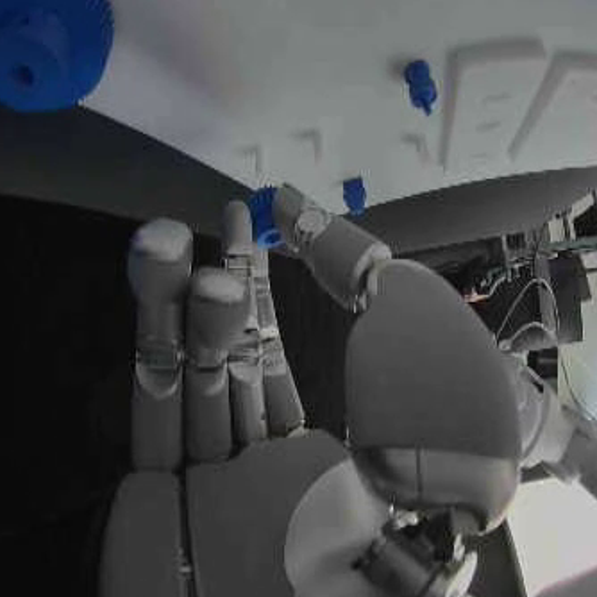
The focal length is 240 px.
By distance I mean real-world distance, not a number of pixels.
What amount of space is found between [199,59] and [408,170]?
0.612 ft

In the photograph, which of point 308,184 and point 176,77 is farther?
point 308,184

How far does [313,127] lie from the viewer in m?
0.14

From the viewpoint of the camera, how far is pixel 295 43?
8.1 centimetres

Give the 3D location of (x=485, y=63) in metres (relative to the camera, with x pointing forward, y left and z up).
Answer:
(0.072, -0.089, 0.091)

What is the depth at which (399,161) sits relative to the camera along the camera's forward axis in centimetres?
18.1

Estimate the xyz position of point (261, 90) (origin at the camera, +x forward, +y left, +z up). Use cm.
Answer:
(10.5, 1.9, 8.5)

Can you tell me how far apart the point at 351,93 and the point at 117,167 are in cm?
16.6

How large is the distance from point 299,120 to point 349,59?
47mm

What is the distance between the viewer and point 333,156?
6.76 inches

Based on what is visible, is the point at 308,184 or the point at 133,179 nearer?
the point at 133,179

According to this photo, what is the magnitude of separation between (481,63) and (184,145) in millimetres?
174

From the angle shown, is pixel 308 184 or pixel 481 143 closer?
pixel 481 143

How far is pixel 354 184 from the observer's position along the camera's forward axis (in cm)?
20.4

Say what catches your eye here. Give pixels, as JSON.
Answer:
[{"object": "blue gear", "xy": [42, 25]}]

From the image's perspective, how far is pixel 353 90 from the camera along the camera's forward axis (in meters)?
0.11

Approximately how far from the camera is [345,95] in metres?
0.11

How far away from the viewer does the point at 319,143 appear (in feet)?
0.50
